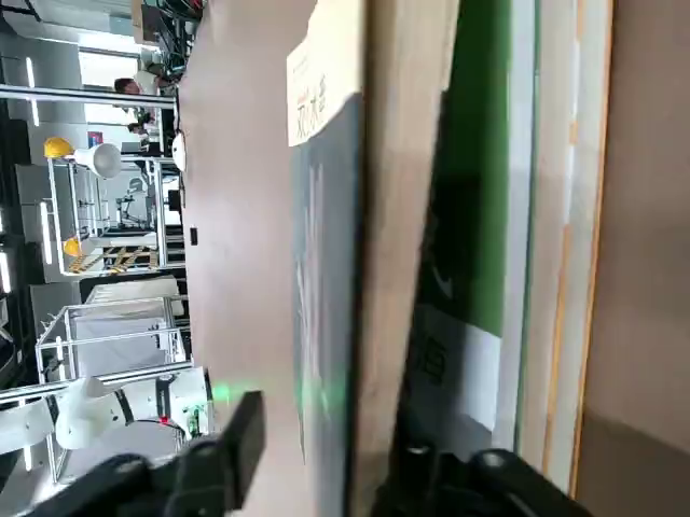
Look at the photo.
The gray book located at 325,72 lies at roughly 13.9 centimetres from the camera.
